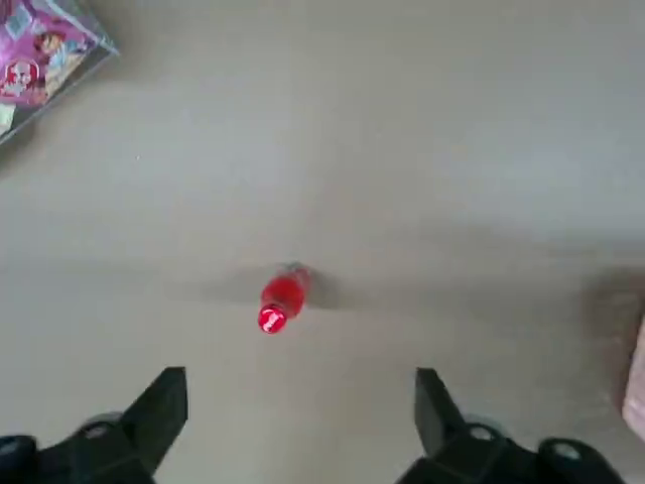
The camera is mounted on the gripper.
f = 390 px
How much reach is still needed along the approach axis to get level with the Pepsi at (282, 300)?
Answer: approximately 10.7 in
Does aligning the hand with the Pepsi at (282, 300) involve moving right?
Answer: no
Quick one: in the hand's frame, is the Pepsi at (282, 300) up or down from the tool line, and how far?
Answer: 1.7 in down
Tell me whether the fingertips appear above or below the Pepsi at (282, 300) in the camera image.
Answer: below
